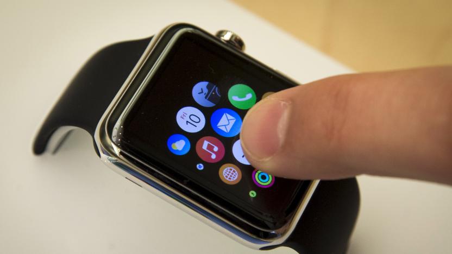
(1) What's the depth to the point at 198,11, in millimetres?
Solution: I'd estimate 192 millimetres.
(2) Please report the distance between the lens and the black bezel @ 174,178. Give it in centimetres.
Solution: The black bezel @ 174,178 sits about 15.1 centimetres away.
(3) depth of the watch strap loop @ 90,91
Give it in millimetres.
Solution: It's about 161 millimetres away.
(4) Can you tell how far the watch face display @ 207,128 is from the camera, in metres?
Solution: The depth is 0.156 metres.
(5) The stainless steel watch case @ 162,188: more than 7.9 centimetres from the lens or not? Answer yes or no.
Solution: yes
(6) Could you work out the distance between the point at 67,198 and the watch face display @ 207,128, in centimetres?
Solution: Best guess: 3.8 centimetres.
